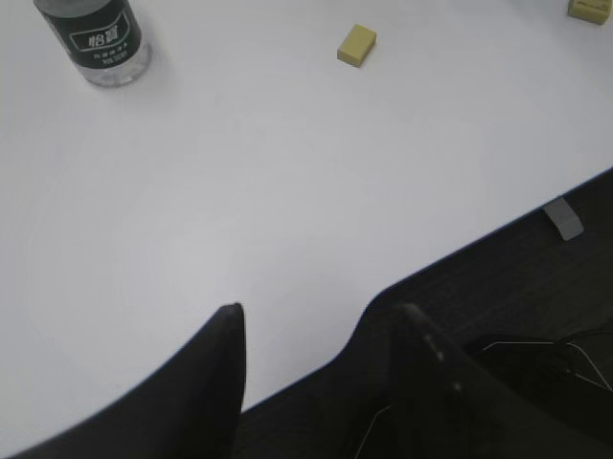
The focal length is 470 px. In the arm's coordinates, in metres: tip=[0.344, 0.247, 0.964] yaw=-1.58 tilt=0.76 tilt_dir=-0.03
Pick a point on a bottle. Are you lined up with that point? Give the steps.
Bottle: pixel (99, 39)
Spot straight below the gripper: (306, 384)
Offset right in the image ~ -0.145 m
Offset up in the image ~ 0.220 m
Image right, in the arm's axes = (cos(yaw), sin(yaw)) = (cos(-1.58), sin(-1.58)) = (-0.009, -1.000)
Image up, in the arm's axes = (-sin(yaw), cos(yaw)) = (1.000, -0.009)
Move = offset right * image right + offset up * image up = -0.145 * (-0.009, -1.000) + 0.220 * (1.000, -0.009) = (0.221, 0.143) m
Goal = tip + move = (0.344, 0.247) + (0.221, 0.143) = (0.565, 0.390) m
Length of the move = sqrt(0.221**2 + 0.143**2) = 0.263 m
Lined up (within 0.02 m)? 0.263 >= 0.02, so no
